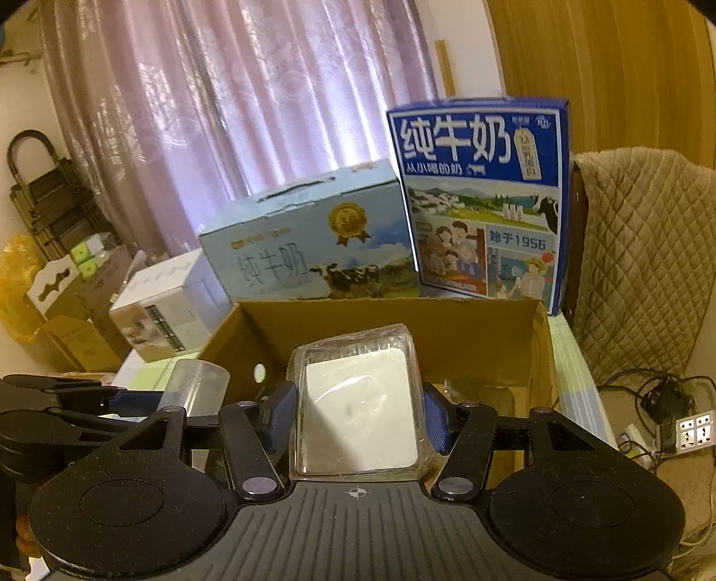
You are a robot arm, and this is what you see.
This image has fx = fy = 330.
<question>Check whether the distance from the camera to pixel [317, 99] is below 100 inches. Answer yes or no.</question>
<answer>yes</answer>
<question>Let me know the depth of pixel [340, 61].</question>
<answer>993 millimeters</answer>
